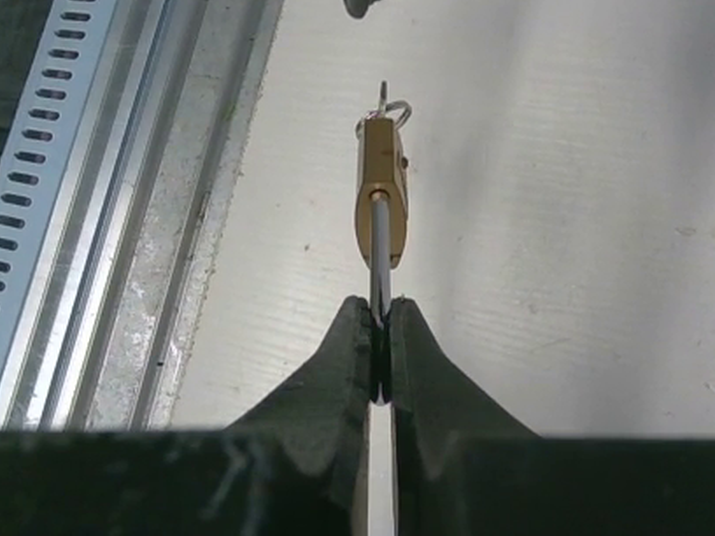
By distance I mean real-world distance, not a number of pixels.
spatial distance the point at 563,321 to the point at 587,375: 2 cm
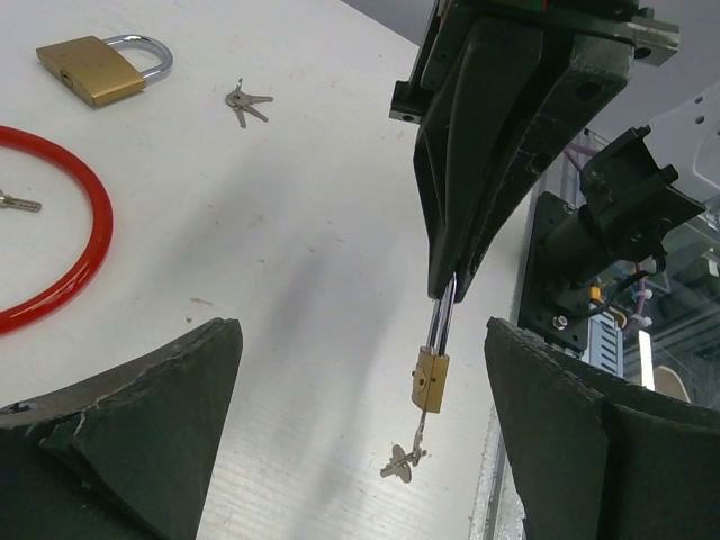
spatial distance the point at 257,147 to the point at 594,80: 32 cm
